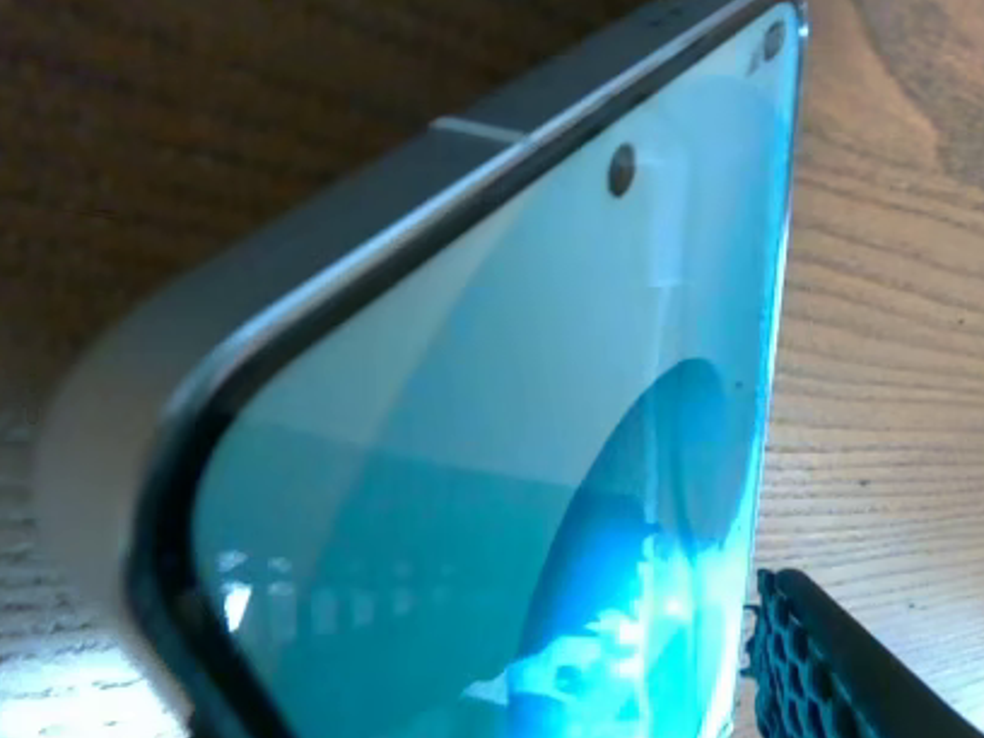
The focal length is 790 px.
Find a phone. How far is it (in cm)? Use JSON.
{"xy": [401, 452], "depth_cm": 6.1}
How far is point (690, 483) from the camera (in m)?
0.10
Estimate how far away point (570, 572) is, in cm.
8.3
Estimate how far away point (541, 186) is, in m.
0.06
